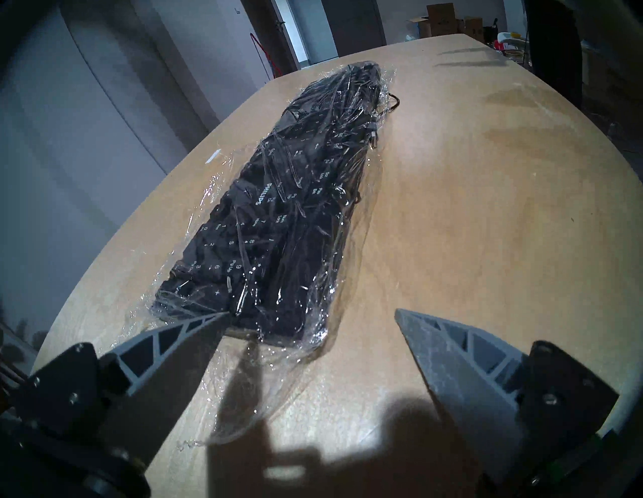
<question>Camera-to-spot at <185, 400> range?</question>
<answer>about 77 millimetres</answer>
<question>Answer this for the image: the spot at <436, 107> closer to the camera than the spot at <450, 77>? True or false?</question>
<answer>true</answer>
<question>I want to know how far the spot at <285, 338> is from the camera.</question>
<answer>about 123 millimetres</answer>
